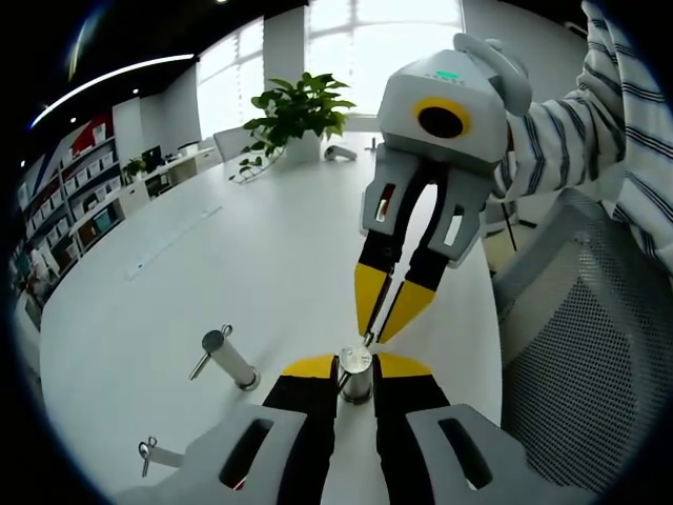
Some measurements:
A string stretched from the point at (231, 165) to the point at (378, 271) would measure 107 cm.
A string stretched from the point at (453, 223) to the point at (302, 197) would measure 33 cm.
A string stretched from the point at (394, 310) to the point at (247, 301) would measure 18 cm.
The point at (247, 301) and the point at (394, 310) differ in depth, and the closer of them is the point at (394, 310).
The point at (231, 165) is at a depth of 90 cm.
